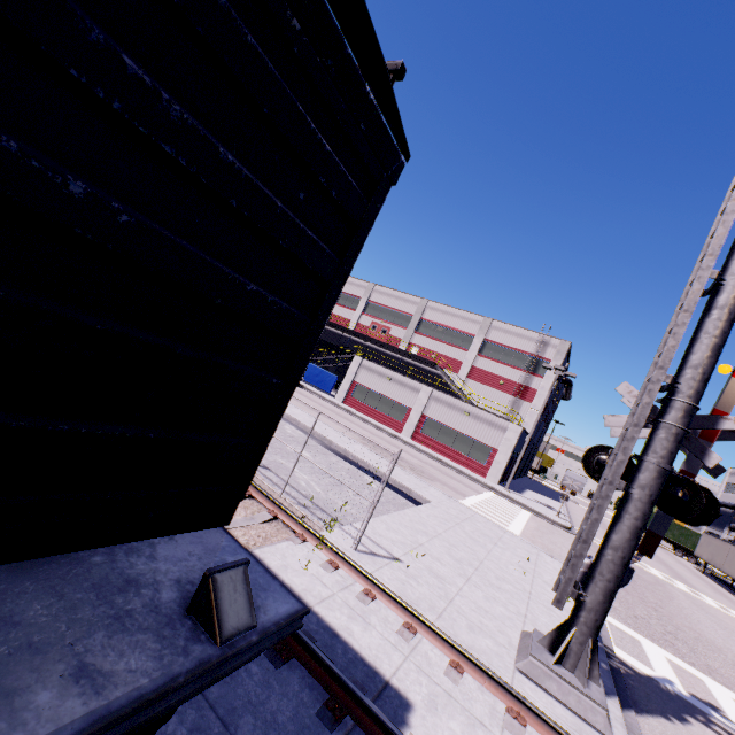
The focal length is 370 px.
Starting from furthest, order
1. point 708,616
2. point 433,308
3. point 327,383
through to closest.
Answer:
point 433,308
point 327,383
point 708,616

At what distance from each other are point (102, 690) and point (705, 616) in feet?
84.2

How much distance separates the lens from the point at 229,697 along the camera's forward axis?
10.6ft

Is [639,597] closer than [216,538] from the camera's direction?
No

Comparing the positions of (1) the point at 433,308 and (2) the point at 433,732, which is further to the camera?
(1) the point at 433,308

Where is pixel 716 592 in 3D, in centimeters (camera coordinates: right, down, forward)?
(2654, 1710, 2798)

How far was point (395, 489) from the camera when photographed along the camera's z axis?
48.7 ft

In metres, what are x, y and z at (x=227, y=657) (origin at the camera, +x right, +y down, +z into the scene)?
(-0.71, 1.47, 1.86)

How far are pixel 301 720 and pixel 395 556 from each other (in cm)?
448

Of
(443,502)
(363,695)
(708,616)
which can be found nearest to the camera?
(363,695)

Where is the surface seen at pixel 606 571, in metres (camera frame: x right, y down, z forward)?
(3.73, 3.18, 5.73)

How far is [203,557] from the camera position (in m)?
2.49

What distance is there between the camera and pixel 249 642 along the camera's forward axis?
6.56 feet

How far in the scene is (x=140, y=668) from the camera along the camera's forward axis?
1602mm

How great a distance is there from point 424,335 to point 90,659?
140 ft

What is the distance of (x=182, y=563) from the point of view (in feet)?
7.69

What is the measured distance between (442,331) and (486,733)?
40018 mm

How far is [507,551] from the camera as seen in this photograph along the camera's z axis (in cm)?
1166

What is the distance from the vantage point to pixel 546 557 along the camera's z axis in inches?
521

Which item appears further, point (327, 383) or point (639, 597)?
point (327, 383)

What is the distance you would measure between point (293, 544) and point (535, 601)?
6.33 meters

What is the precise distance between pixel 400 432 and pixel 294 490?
25.1 meters

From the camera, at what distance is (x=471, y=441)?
3056 cm
